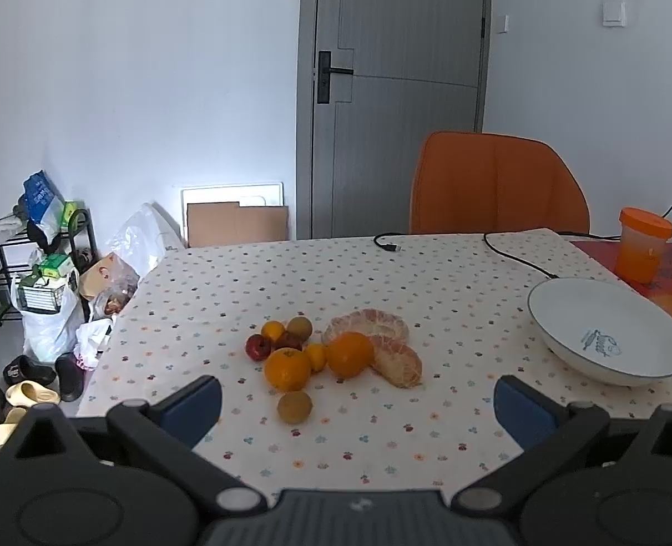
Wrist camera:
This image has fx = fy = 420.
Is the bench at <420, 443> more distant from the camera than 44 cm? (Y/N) N
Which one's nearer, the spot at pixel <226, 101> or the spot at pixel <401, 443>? the spot at pixel <401, 443>
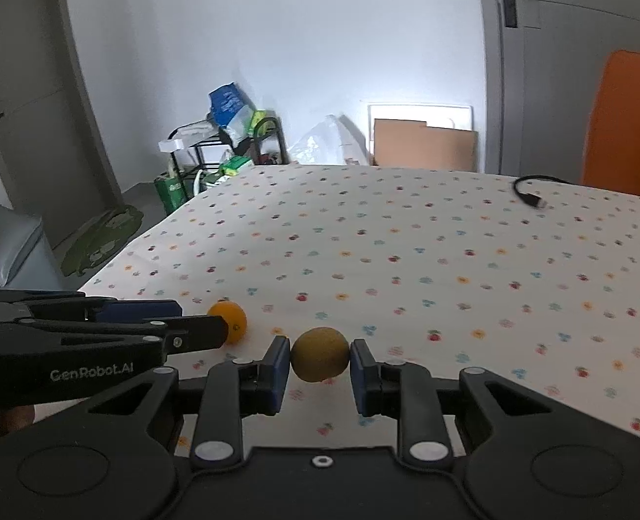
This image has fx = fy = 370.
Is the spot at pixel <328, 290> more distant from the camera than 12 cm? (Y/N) Y
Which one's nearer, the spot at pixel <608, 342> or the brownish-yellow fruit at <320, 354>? the brownish-yellow fruit at <320, 354>
